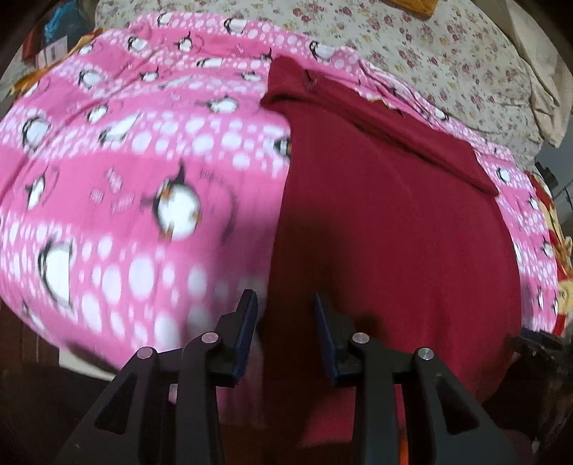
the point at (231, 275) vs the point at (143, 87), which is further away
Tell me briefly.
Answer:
That's the point at (143, 87).
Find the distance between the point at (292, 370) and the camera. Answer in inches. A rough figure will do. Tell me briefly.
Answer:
The depth is 4 inches.
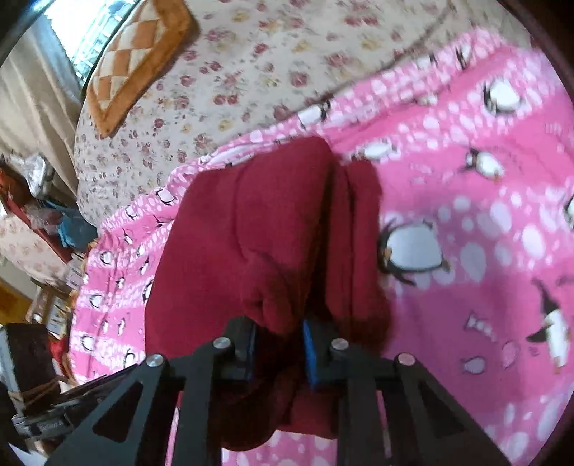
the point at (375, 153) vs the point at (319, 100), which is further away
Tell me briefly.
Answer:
That's the point at (319, 100).
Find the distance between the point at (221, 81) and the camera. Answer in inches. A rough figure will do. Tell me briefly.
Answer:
The depth is 12 inches.
